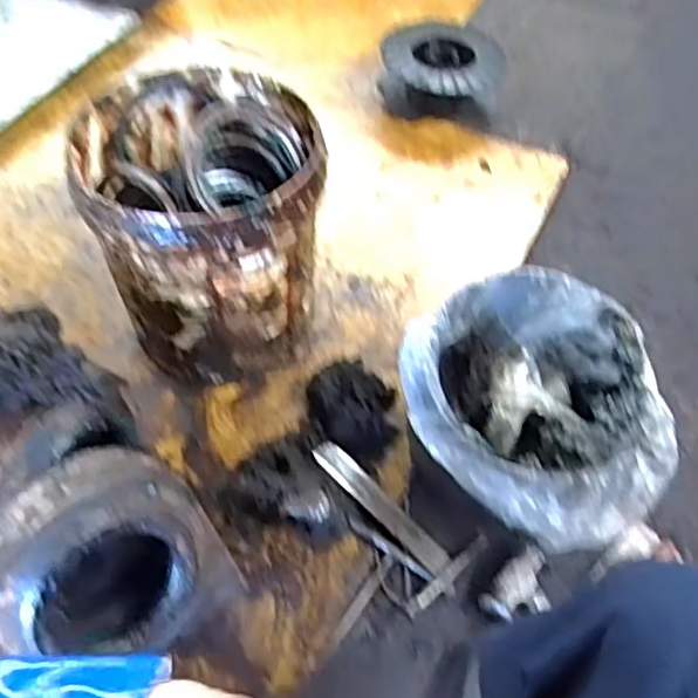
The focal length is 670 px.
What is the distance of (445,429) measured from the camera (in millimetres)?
799

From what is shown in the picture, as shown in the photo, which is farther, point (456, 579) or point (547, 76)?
point (547, 76)

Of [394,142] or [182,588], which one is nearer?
[182,588]

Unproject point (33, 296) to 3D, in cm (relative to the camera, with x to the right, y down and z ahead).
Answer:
(-52.0, -8.6, 111.0)

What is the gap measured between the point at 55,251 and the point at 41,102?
0.382 metres

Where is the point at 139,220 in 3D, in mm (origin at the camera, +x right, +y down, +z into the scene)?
(-226, -139, 730)

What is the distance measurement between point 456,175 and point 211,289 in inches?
26.55

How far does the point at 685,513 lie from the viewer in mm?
957

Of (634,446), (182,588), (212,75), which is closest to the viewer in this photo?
(182,588)

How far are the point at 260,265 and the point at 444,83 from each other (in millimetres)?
719

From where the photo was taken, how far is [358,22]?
162.6cm

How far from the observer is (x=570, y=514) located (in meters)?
0.779

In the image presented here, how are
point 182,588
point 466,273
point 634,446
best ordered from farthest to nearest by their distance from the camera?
point 466,273
point 634,446
point 182,588

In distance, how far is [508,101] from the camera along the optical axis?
4.821 feet

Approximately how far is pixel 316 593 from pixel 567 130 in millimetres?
1080

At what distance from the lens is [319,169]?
813mm

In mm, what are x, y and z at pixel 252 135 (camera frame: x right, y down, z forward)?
(-120, -265, 836)

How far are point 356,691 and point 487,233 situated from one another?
31.72 inches

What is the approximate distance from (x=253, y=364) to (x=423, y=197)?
517 millimetres

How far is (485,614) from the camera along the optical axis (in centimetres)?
81.9

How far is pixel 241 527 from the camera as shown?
890mm

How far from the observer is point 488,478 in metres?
0.781

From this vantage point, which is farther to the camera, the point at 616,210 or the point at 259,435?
the point at 616,210
